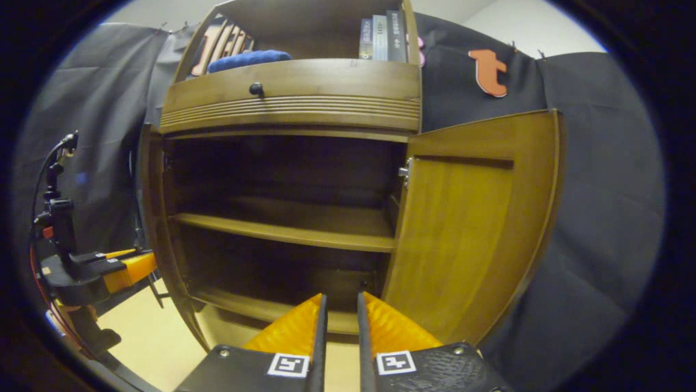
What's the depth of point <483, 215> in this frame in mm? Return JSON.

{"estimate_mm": 132}

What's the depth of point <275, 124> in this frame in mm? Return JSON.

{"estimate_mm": 337}

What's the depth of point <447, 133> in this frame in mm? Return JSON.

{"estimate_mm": 191}

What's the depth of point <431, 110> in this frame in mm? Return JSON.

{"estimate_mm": 697}

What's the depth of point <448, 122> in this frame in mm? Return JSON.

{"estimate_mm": 691}

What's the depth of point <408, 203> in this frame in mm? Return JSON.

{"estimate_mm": 325}

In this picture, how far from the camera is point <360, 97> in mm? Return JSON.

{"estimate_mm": 317}

